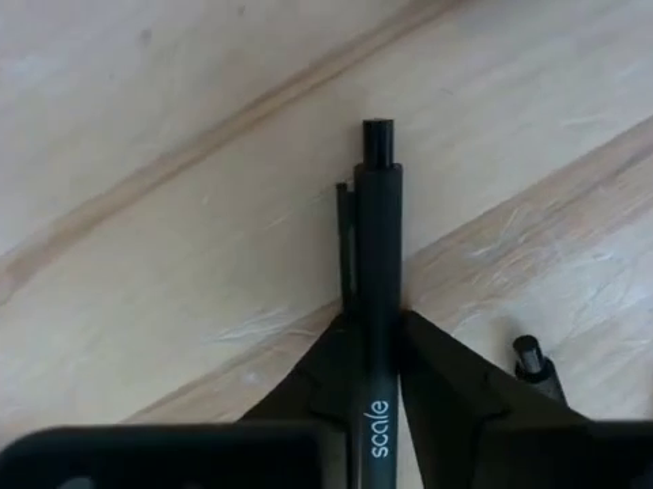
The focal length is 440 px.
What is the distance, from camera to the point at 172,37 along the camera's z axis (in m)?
0.081

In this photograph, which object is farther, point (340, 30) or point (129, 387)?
point (129, 387)

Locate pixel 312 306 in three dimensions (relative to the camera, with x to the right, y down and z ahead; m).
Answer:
(-0.003, 0.014, 0.100)

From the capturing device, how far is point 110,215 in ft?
0.298

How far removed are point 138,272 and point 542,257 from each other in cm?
9.0

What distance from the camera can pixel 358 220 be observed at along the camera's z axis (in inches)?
3.60

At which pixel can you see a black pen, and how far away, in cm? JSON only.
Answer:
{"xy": [374, 258], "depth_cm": 9.2}

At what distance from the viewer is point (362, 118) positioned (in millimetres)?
88

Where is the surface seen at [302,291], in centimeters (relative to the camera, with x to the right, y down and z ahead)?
(-0.5, 1.1, 9.9)

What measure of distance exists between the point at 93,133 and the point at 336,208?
1.96 inches

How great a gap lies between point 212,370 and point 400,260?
2.02 inches

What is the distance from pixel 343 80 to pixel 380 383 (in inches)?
2.57

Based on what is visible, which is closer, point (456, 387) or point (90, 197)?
point (456, 387)

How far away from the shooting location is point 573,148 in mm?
92

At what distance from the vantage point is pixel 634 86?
0.290ft

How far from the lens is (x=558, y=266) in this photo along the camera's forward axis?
101mm

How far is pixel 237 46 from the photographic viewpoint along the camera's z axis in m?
0.082
